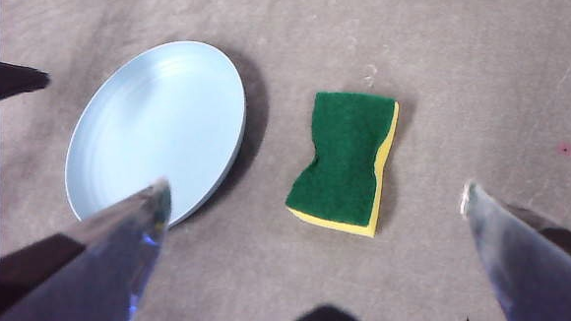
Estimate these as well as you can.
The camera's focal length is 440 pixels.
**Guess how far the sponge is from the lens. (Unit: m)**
0.326

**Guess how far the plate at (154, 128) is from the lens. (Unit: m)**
0.447

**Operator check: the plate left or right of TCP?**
left

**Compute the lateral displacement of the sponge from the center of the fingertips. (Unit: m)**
right 0.018

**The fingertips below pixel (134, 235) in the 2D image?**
no

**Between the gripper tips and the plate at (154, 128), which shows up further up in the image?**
the plate at (154, 128)

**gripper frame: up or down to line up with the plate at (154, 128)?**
down

